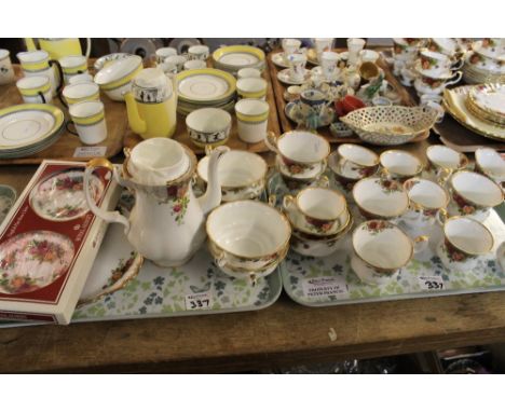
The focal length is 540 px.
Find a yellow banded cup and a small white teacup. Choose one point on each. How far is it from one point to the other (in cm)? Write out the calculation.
Yellow banded cup: at (41, 67), depth ~ 114.2 cm
Small white teacup: at (381, 250), depth ~ 84.6 cm
Difference in the image plane ~ 74.8 cm
Depth difference = 114.2 - 84.6 = 29.6 cm
Distance = sqrt(difference in the image plane**2 + depth difference**2) = sqrt(74.8**2 + 29.6**2) = 80.4 cm
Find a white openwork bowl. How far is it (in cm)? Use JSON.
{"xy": [390, 123], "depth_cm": 111.1}
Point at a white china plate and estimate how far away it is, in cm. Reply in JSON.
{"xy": [111, 266], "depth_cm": 80.9}
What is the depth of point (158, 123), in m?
1.010
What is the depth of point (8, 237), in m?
0.793
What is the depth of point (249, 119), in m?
1.017
